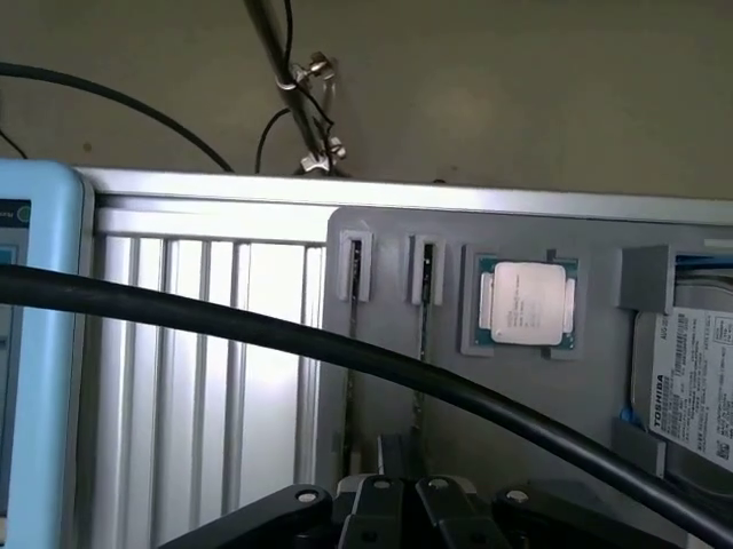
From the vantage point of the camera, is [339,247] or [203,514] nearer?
[339,247]

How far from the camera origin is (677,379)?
0.670 ft

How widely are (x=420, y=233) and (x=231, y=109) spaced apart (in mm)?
1012

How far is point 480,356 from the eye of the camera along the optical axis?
9.63 inches

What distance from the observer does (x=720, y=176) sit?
1117 mm

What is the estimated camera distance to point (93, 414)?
24.8cm

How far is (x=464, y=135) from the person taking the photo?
3.636 feet

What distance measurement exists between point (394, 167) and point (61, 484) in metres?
0.984

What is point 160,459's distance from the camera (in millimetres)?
250

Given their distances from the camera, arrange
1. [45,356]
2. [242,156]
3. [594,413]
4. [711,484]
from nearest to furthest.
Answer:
[711,484] → [45,356] → [594,413] → [242,156]

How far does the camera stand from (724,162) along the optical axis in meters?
1.119

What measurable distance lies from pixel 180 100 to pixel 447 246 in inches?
42.56

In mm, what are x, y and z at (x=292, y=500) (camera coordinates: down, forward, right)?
(50, 101, -16)

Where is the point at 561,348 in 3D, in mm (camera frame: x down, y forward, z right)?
(36, 234, 102)

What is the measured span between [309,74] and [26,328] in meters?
0.334

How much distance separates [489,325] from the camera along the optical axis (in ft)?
0.761

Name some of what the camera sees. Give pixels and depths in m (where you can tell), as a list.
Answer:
- gray holder (596, 246): 0.247 m
- processor (527, 302): 0.231 m
- hard drive (693, 388): 0.194 m
- thick black cable (229, 326)
- ribbed metal counter (196, 343): 0.252 m
- ram (424, 281): 0.225 m

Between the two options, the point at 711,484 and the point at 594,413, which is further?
the point at 594,413
